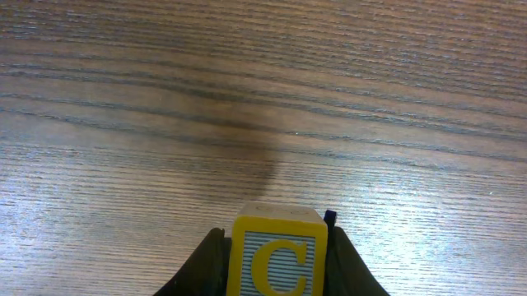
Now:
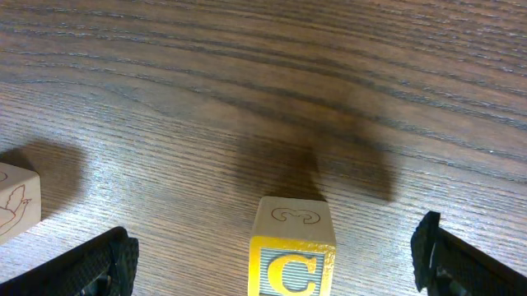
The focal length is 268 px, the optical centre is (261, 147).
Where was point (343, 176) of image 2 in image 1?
[184, 172]
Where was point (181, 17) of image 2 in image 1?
out of view
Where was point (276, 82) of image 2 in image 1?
[101, 97]
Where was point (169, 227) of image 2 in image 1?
[38, 245]
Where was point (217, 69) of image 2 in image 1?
[44, 91]
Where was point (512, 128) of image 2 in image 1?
[307, 113]
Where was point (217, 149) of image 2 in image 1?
[65, 164]
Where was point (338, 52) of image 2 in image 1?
[148, 64]
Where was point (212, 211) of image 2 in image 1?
[77, 223]
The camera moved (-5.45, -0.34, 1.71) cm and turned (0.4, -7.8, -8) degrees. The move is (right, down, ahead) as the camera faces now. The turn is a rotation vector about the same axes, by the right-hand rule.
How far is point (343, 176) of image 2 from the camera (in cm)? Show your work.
Match in image 1: (184, 172)
Lens distortion: small
Without the rotation = (184, 172) rotated by (-0.4, 7.8, 8) degrees = (219, 165)
Parallax in x = 219 − 343 = -124 px
Pixels from centre = 219 − 261 = -42 px
Depth = (focal length × move right − pixels from centre × move ahead) / parallax = (268 × (-5.45) − (-42) × 1.71) / (-124) = (-1460.6 − (-71.82)) / (-124) = -1388.78 / (-124) = 11.2 cm
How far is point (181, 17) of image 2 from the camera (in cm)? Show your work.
Match in image 1: out of view, so can't triangulate
Estimated depth ≈ 10.2 cm
